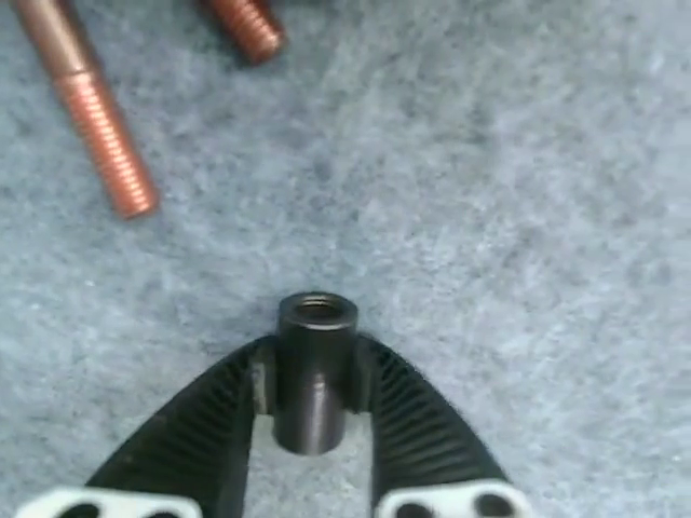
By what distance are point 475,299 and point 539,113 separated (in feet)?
0.14

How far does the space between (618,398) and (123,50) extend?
14.1cm

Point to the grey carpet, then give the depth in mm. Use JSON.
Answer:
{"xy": [518, 193], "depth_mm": 107}

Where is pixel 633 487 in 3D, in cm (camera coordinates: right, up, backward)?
(7.8, -6.4, -13.6)

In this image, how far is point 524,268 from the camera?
113mm

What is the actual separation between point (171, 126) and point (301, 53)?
31 mm

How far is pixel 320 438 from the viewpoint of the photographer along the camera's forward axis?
0.11 metres

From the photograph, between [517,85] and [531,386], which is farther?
[531,386]

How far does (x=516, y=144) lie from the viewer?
0.10m

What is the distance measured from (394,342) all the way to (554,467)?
5.9cm

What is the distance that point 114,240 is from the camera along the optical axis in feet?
0.37

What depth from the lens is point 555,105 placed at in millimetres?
101

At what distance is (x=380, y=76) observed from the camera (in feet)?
0.32

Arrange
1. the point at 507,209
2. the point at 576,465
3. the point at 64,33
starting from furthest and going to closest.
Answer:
the point at 576,465, the point at 507,209, the point at 64,33

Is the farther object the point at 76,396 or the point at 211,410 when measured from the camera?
the point at 76,396

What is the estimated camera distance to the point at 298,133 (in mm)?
103

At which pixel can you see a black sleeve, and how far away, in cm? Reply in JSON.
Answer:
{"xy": [316, 322], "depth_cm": 10.2}

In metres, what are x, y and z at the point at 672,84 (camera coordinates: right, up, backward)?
(0.065, 0.035, -0.099)

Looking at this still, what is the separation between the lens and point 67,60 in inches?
3.49
